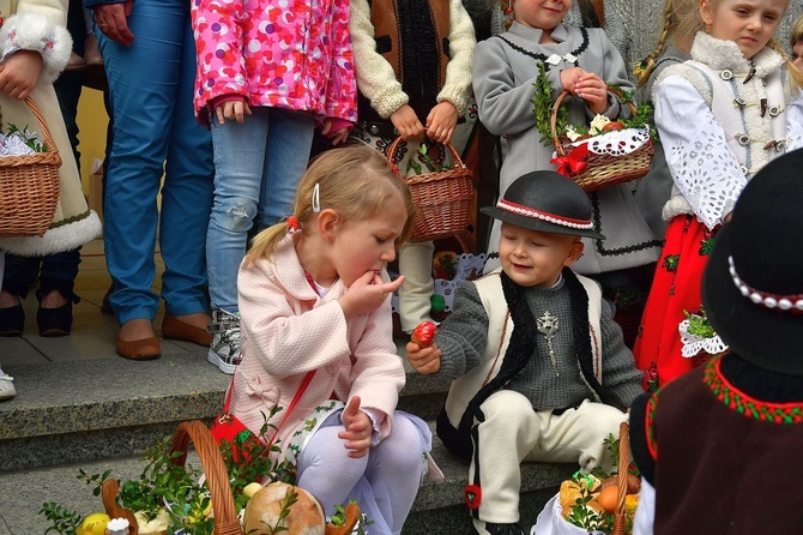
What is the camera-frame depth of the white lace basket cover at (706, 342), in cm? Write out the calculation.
Edge pixels: (681, 347), (727, 347)
True size parallel to the image plane ≈ 15.8 cm
Size in the image = 727 − 681 = 46 px
Focal length ≈ 1070 px
Distance = focal length × true size ÷ size in the image = 1070 × 15.8 ÷ 46 = 367.5 cm
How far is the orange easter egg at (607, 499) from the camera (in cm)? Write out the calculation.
Edge pixels: (610, 484), (610, 513)
True size parallel to the image plane ≈ 7.8 cm
Size in the image = 513 − 484 = 29 px
Distance = focal length × true size ÷ size in the image = 1070 × 7.8 ÷ 29 = 287.8 cm
